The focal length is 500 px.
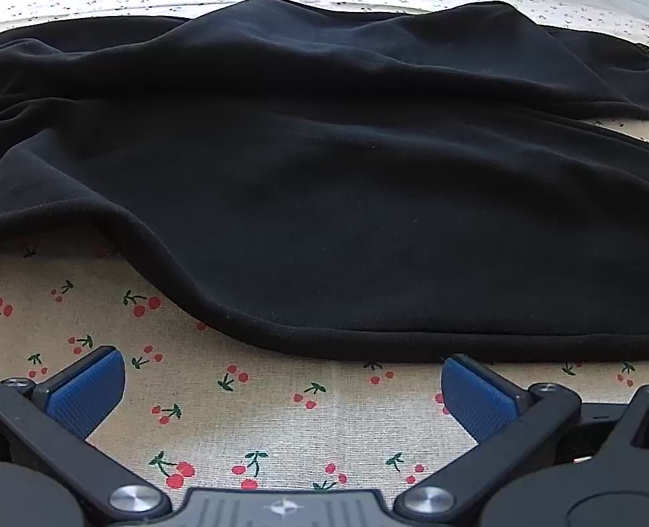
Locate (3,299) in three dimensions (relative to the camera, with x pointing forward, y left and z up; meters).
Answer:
(0.214, 0.162, -0.020)

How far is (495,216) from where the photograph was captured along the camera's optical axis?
0.868ft

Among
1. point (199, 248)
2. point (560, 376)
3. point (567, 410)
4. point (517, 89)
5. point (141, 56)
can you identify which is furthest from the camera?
point (517, 89)

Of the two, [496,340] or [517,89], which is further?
[517,89]

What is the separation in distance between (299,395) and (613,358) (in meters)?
0.155

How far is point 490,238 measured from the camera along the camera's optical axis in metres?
0.254

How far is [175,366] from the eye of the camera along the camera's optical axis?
0.202 meters

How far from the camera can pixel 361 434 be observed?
19.0cm

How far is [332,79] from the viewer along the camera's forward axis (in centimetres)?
33.8

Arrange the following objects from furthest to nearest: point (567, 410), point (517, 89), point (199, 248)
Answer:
point (517, 89) > point (199, 248) > point (567, 410)

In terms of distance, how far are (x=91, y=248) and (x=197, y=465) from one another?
0.131 m

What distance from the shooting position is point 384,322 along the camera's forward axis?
0.713 ft

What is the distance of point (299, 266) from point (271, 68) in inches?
6.65

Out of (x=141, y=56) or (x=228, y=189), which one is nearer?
(x=228, y=189)

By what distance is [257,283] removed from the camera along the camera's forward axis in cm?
22.9

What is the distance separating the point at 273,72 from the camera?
33.2cm

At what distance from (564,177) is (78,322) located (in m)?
0.287

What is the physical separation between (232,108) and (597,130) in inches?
10.84

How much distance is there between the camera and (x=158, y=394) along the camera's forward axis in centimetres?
19.3

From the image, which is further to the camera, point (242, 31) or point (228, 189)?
point (242, 31)

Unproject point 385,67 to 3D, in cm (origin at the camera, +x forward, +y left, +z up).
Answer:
(33.7, -4.5, 14.0)

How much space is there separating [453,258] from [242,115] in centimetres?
17.0

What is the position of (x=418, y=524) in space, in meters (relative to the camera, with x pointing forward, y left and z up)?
(0.059, -0.013, -0.035)
